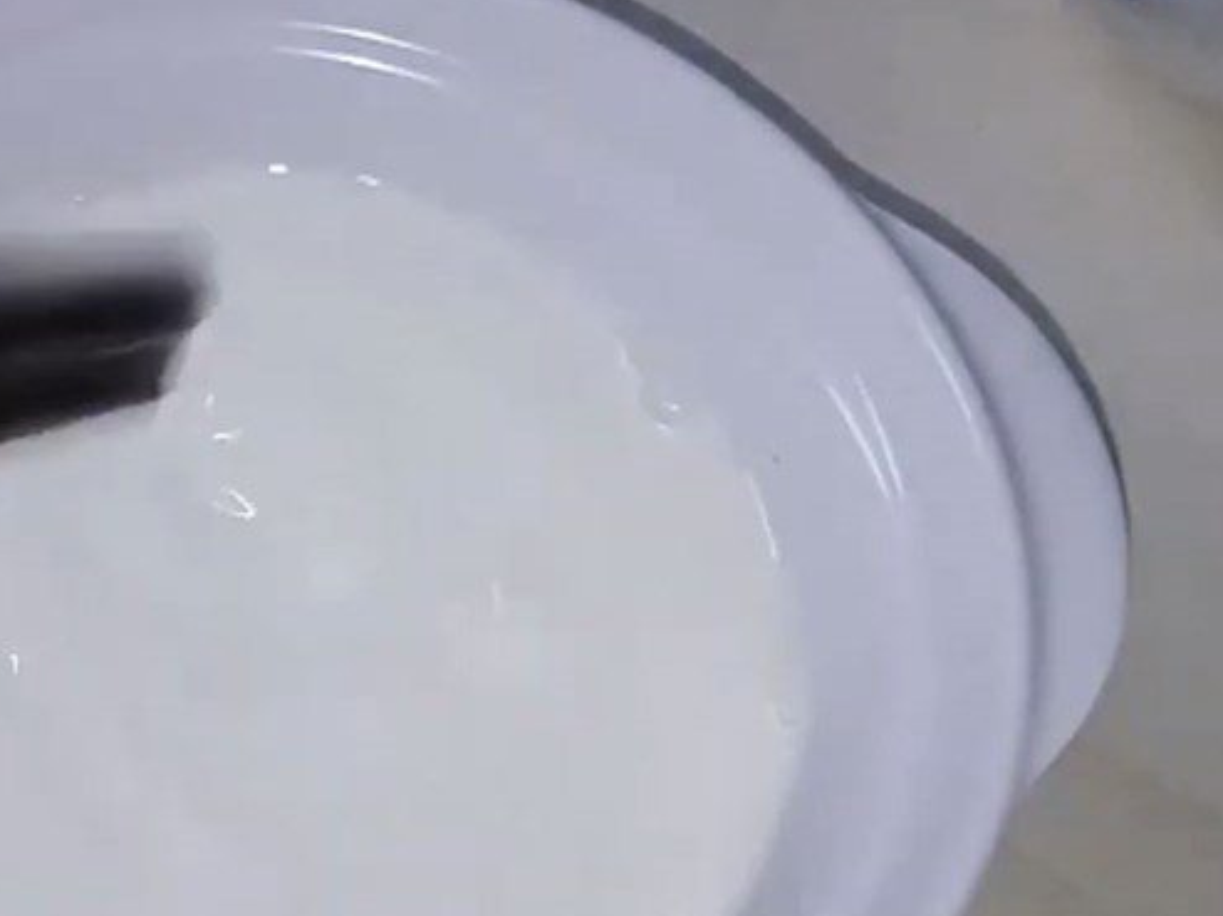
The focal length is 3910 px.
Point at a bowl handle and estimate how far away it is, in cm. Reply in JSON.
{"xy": [1041, 483], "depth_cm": 48.8}
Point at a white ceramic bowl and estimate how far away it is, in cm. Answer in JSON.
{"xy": [491, 134], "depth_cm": 51.5}
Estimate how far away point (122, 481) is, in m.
0.518
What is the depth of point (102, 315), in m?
0.520
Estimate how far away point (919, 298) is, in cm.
48.6
